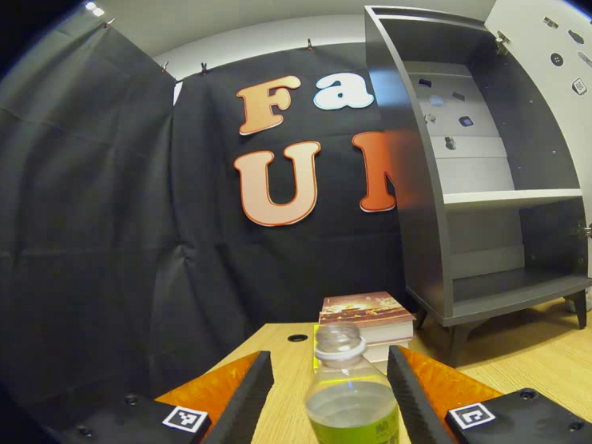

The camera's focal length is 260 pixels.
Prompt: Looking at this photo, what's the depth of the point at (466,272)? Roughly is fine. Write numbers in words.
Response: Fifty-four centimetres.

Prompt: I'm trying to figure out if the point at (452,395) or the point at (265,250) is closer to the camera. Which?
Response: The point at (452,395).

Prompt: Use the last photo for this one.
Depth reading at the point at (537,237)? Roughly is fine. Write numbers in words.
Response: Forty-four centimetres.

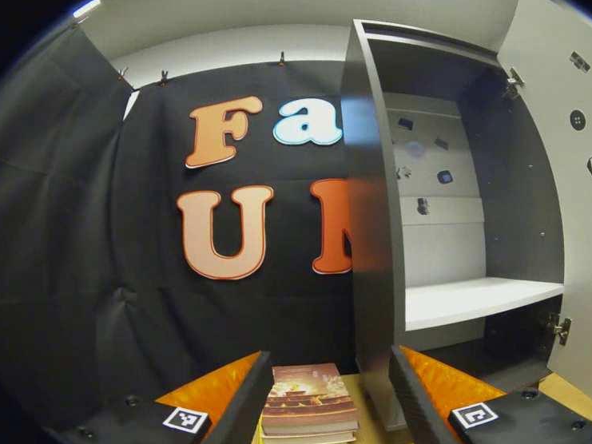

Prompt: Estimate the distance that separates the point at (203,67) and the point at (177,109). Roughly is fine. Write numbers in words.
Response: Thirty-three centimetres.

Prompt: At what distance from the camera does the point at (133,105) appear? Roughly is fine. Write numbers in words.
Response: Seventy-nine centimetres.

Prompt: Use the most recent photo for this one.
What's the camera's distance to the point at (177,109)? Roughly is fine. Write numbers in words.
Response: Eighty-three centimetres.

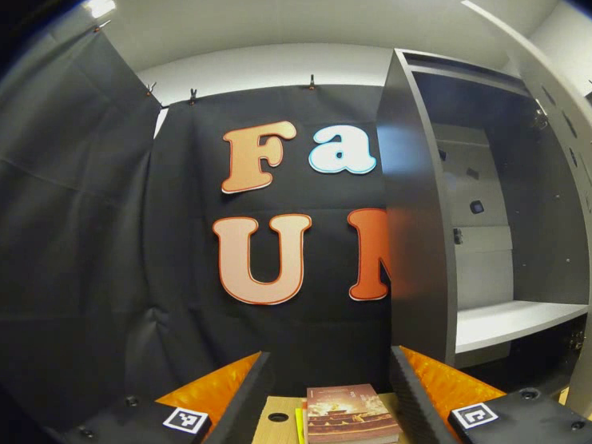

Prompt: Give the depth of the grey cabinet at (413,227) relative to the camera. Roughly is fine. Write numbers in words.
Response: Forty-four centimetres.

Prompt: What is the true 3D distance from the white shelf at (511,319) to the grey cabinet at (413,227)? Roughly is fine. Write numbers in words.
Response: Twenty-eight centimetres.

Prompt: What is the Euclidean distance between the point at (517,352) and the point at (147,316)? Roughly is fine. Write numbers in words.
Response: One hundred thirteen centimetres.

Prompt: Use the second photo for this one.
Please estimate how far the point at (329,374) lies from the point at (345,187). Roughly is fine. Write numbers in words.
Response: Fifty-seven centimetres.

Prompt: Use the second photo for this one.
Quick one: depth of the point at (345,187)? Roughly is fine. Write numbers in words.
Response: Seventy-one centimetres.

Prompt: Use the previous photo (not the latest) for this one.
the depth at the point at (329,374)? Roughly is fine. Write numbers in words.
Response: Fifty centimetres.

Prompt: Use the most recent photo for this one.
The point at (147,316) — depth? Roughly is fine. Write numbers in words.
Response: Sixty-eight centimetres.

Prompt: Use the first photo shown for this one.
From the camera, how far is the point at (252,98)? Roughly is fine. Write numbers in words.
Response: Ninety-three centimetres.

